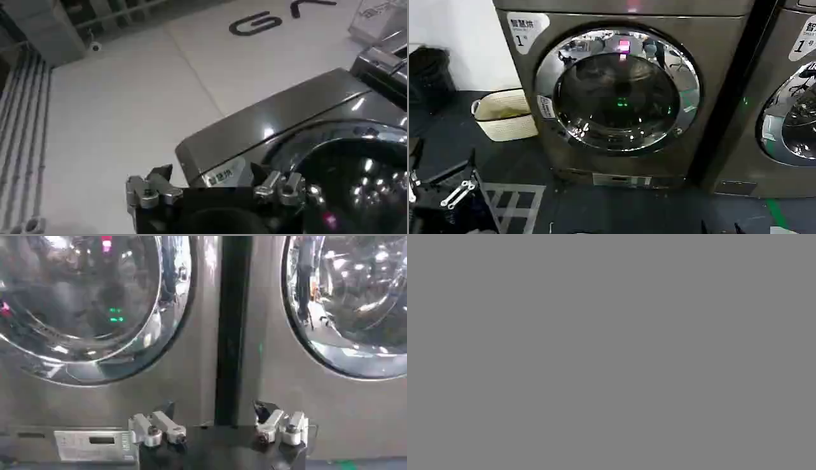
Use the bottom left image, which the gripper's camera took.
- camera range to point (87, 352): 77.7 cm
